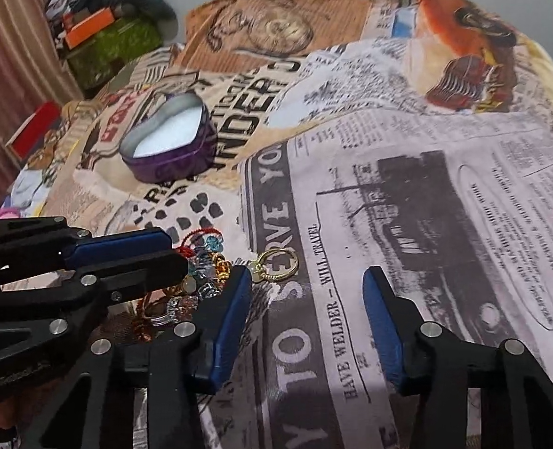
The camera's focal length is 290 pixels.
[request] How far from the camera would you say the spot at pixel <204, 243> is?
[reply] It's about 0.165 m away.
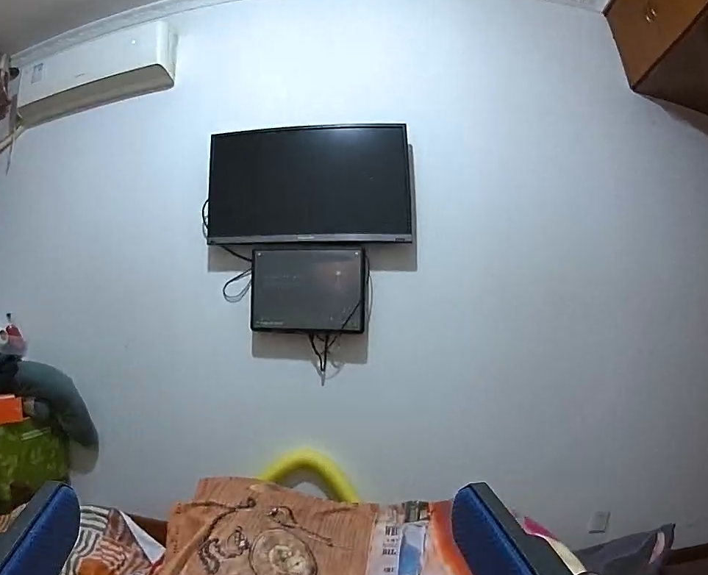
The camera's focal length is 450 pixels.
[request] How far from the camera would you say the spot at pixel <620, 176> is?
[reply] It's about 1.616 m away.
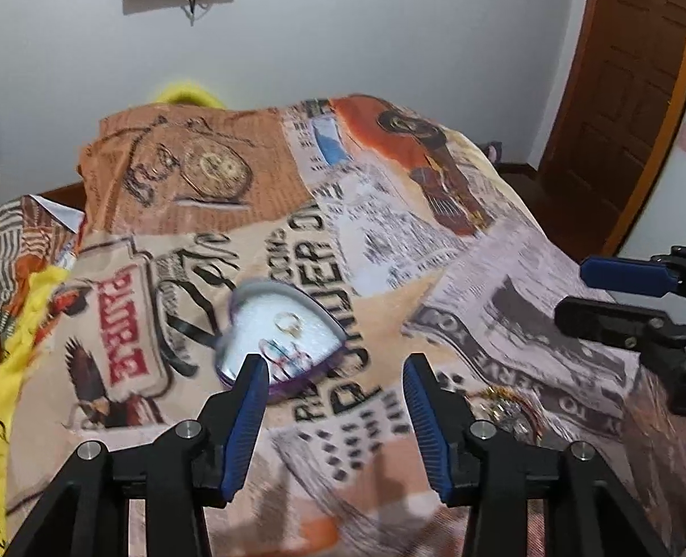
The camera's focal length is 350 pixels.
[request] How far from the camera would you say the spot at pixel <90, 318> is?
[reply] It's about 0.251 m away.
